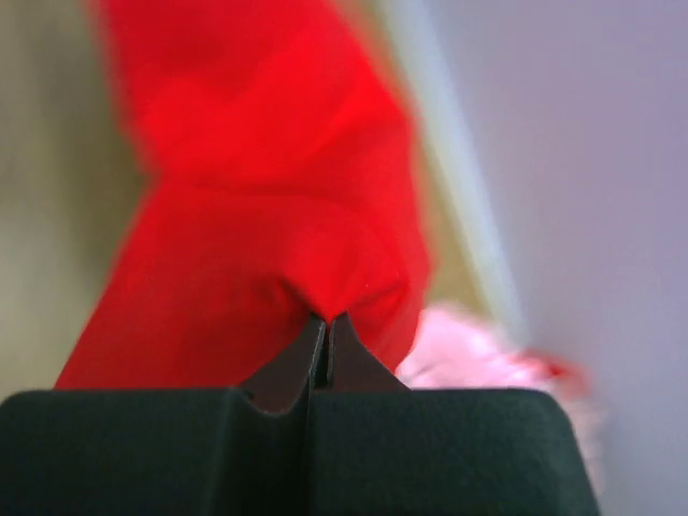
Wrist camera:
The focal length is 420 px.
[request] Point 622,305 — depth?
[reply] 53.4 cm
[request] Is the distance from the camera to point 27,51 smaller than the distance from the camera to point 439,183? Return a boolean.
[reply] True
[request] What's the range from the camera to point 49,41?
[reply] 49.1 cm
